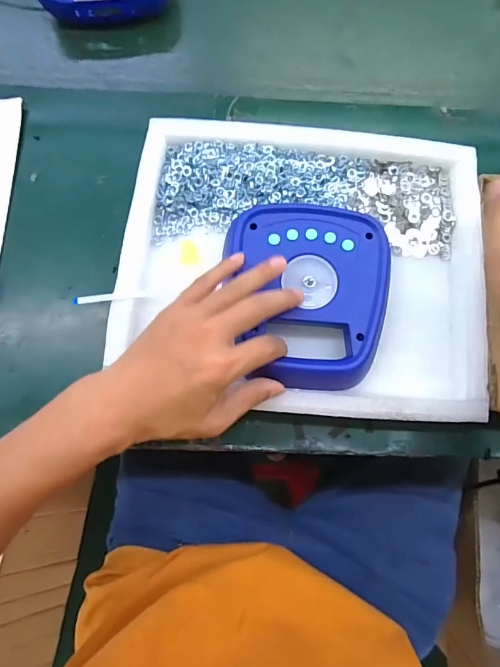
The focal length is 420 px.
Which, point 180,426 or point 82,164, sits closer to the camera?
point 180,426

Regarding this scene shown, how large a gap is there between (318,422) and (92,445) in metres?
0.208

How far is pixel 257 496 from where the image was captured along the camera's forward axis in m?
0.592

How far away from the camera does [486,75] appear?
0.508 m

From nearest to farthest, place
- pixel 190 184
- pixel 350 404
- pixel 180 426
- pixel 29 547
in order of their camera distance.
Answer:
1. pixel 180 426
2. pixel 350 404
3. pixel 190 184
4. pixel 29 547

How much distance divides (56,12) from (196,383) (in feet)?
1.691

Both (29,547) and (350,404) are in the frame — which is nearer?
(350,404)

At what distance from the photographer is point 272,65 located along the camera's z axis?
51.9 centimetres

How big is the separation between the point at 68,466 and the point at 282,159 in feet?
1.152

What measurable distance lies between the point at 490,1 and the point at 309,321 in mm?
550

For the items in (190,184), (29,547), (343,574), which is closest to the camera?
(190,184)

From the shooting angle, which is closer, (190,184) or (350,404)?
(350,404)

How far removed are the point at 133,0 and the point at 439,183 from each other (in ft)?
1.417

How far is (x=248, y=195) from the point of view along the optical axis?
16.98 inches

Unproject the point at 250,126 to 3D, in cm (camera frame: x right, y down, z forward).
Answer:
(0.0, -23.2, 44.8)

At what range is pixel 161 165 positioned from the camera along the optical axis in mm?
433

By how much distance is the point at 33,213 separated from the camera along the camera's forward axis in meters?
0.452

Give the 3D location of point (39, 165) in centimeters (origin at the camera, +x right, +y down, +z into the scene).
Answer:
(-24.1, -19.3, 46.6)

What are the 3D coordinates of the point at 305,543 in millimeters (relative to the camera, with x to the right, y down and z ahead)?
(70, 261, 545)

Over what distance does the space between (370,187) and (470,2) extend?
14.62 inches

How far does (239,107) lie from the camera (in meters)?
0.483

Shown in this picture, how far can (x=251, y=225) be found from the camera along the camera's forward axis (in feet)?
1.289

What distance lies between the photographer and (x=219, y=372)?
315mm
